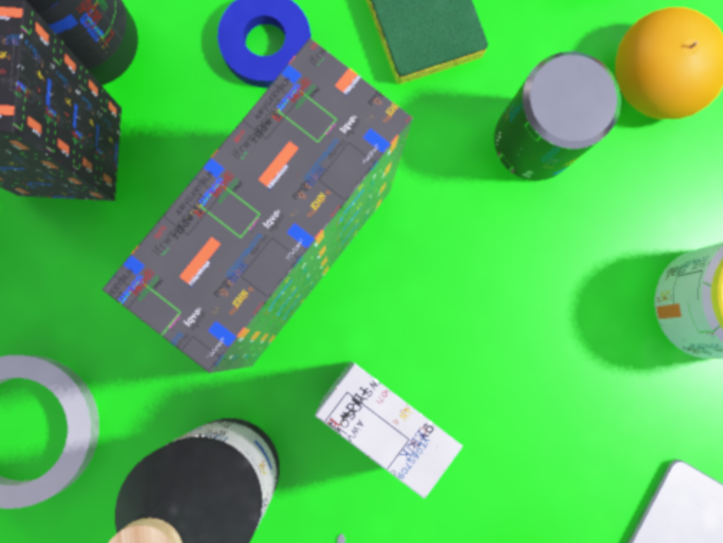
Who is nearer to the camera, the spot at (474, 109) or the box near (266, 214)?
The box near (266, 214)
In this picture, how far from the camera is the spot at (162, 375) (cm)?
68.6cm
what depth is the spot at (627, 50) at
[cm]
66.1cm
Quick one: the spot at (715, 506) or the spot at (192, 517), which is farther out from the camera?
The spot at (715, 506)
What is the depth value of the spot at (208, 203) (cm)?
47.1cm
